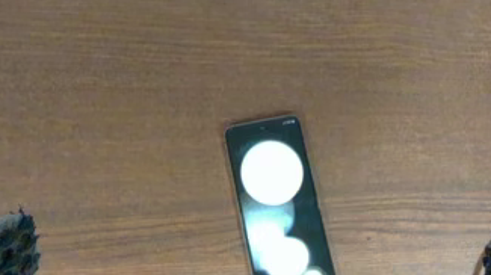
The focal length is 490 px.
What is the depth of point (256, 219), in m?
0.428
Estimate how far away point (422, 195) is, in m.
0.469
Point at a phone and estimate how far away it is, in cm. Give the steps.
Position in the image: (290, 257)
Edge pixels: (242, 223), (317, 205)
Apparent span = √((317 - 242)² + (223 - 205)²) = 77 px
Actual span ≈ 6.9 cm
Depth = focal length × actual span / apparent span = 490 × 6.9 / 77 = 43.9 cm
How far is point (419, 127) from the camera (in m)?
0.488
